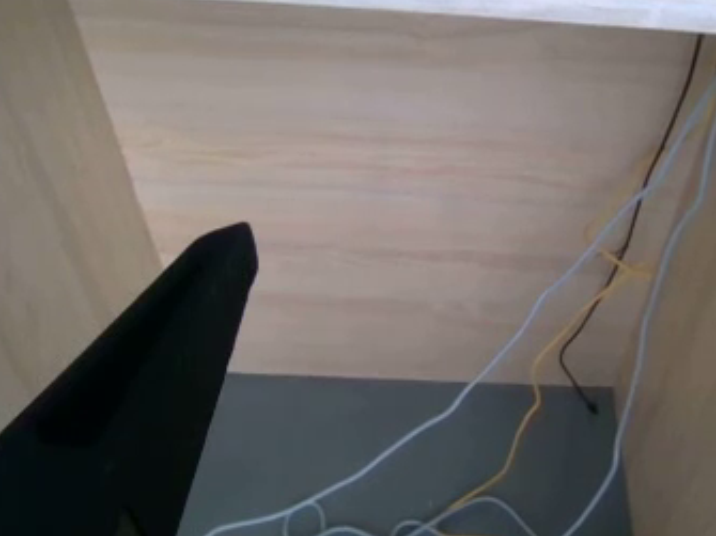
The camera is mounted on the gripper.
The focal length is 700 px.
How far does the camera sit from point (x=283, y=393)? (in feet)
4.4
what depth is point (x=201, y=532) at
(in feet)
4.0
nearer the camera? point (x=28, y=195) or point (x=633, y=285)
point (x=28, y=195)
Camera-to-point (x=392, y=490) range? (in feet)
4.0
Camera-to-point (x=499, y=419) range? (in feet)
4.1
